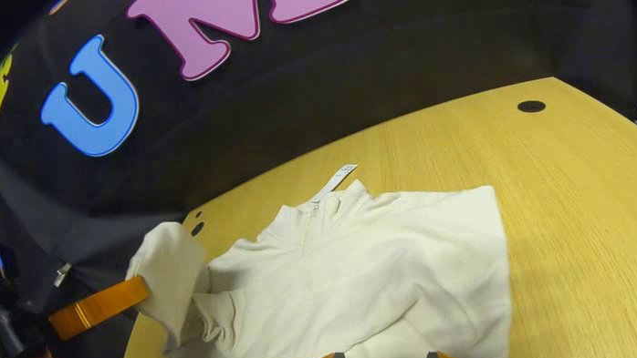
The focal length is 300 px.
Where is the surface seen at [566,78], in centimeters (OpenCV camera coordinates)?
(57.4, -33.1, 50.2)

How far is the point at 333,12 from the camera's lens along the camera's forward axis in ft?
1.544

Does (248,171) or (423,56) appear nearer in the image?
(423,56)

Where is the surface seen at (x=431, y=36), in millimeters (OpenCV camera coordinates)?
(202, -340, 505)

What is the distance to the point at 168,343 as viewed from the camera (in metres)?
0.405

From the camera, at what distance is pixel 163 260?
322 mm

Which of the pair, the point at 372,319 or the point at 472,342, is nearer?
the point at 472,342

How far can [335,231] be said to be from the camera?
42.1 cm

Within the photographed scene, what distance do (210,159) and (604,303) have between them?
817 mm

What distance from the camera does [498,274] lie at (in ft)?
0.724

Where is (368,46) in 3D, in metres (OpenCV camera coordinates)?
(0.081, -0.305, 0.528)

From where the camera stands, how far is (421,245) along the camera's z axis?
30.7cm

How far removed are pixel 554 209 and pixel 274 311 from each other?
0.383 metres

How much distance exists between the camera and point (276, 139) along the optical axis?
71.1 centimetres

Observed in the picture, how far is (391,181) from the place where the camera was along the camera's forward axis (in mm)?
478

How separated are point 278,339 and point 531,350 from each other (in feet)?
0.908

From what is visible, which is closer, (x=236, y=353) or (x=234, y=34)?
(x=236, y=353)

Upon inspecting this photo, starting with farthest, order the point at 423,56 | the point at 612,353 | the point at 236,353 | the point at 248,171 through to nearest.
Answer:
the point at 248,171 → the point at 423,56 → the point at 236,353 → the point at 612,353

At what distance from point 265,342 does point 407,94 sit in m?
0.602

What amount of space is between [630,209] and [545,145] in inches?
7.56

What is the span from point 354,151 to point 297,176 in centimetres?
14.8

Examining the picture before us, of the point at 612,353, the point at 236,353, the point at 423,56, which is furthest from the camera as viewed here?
the point at 423,56

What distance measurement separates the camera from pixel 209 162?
0.746 m
